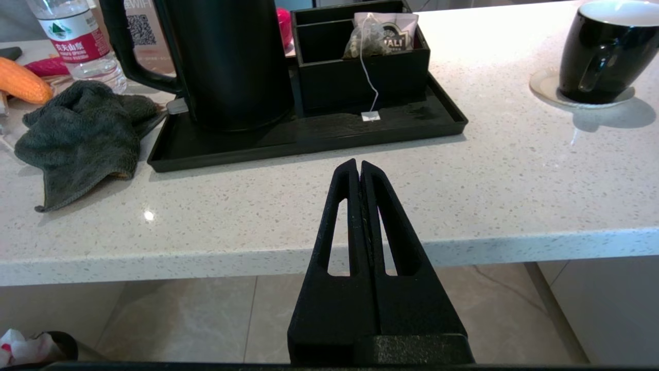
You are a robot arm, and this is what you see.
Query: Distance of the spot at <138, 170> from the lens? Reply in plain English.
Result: Close to 0.380 meters.
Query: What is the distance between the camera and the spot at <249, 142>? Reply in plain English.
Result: Somewhere near 0.392 meters.
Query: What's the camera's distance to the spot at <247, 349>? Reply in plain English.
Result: Estimated at 1.057 meters.
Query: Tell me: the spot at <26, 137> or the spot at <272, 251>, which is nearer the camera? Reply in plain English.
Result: I'd say the spot at <272, 251>.
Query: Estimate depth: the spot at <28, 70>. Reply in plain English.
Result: It's 0.518 meters away.
